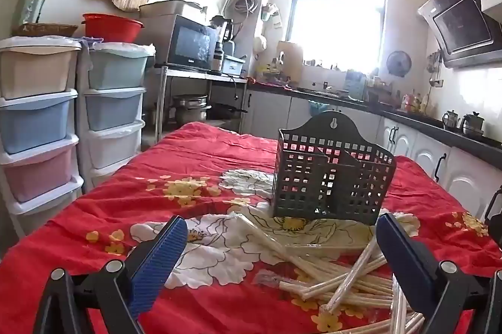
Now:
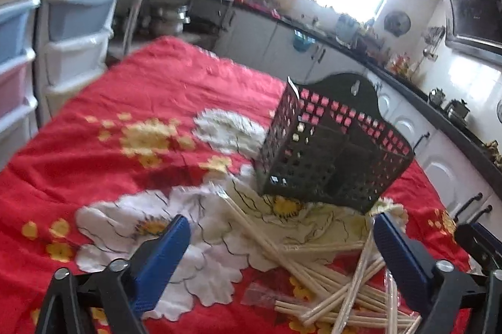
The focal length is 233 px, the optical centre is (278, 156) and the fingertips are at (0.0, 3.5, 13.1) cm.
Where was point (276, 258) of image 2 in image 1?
[283, 255]
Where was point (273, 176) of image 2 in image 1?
[279, 202]
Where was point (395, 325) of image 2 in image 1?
[403, 310]
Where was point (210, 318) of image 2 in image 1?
[223, 292]
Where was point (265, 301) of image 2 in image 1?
[270, 281]
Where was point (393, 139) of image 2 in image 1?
[380, 155]
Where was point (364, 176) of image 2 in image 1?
[357, 189]
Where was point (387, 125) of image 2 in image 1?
[375, 147]
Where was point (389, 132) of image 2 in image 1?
[376, 152]
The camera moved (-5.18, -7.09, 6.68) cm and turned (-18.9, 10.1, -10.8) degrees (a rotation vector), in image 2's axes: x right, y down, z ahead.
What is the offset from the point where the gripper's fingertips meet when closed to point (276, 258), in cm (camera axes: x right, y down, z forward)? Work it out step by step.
In image 1: (283, 255)
Lens distortion: small
Without the rotation = (283, 255) rotated by (18.9, -10.1, 10.8) degrees = (232, 169)
Shift in y = 169 - 258 = -89 px
Pixels from centre = 169 - 156 = 13 px
Depth = (focal length × move down - pixels from centre × move ahead) / shift = (233 × (-7.09) - 13 × 6.68) / (-89) = (-1651.97 - 86.84) / (-89) = -1738.81 / (-89) = 19.5 cm
Right of the camera ≈ -0.1 cm
Down from the camera ≈ 9.2 cm
Offset = (right, down, depth) - fingertips = (-0.1, 9.2, 19.5) - (0.0, 3.5, 13.1) = (-0.1, 5.7, 6.4) cm
Between the fingers? no
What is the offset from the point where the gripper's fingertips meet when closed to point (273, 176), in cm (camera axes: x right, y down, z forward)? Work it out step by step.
In image 1: (279, 202)
Lens distortion: small
Without the rotation = (279, 202) rotated by (18.9, -10.1, 10.8) degrees = (236, 120)
Shift in y = 120 - 176 = -56 px
Pixels from centre = 120 - 156 = -36 px
Depth = (focal length × move down - pixels from centre × move ahead) / shift = (233 × (-7.09) - (-36) × 6.68) / (-56) = (-1651.97 - (-240.48)) / (-56) = -1411.49 / (-56) = 25.2 cm
Right of the camera = (x - centre x) × depth / focal length = (273 - 278) × 25.2 / 233 = -0.5 cm
Down from the camera = (y - centre y) × depth / focal length = (176 - 156) × 25.2 / 233 = 2.2 cm
Offset = (right, down, depth) - fingertips = (-0.5, 2.2, 25.2) - (0.0, 3.5, 13.1) = (-0.5, -1.3, 12.1) cm
Between the fingers? no
